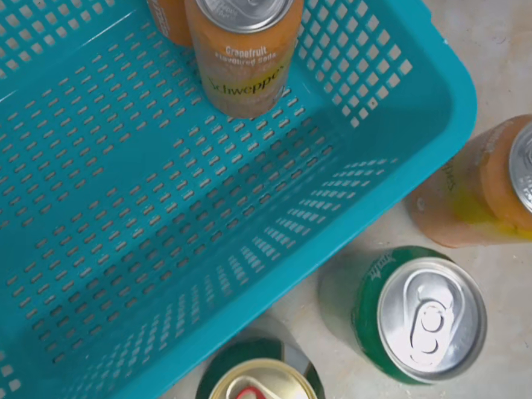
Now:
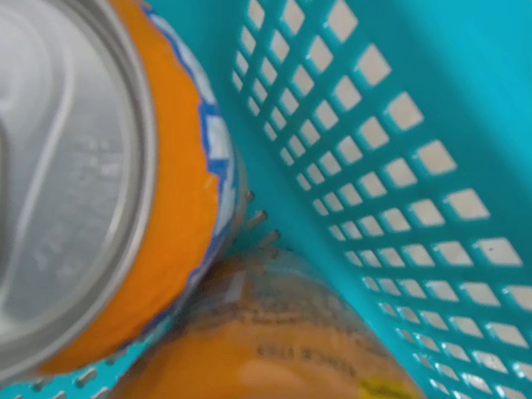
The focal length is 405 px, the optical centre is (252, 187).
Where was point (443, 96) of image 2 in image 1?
out of view
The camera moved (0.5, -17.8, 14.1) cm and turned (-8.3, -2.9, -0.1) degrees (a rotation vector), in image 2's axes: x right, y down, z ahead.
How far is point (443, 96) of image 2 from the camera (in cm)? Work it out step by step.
Same point in image 1: out of view, so can't triangulate
Depth by eye ≈ 6.2 cm
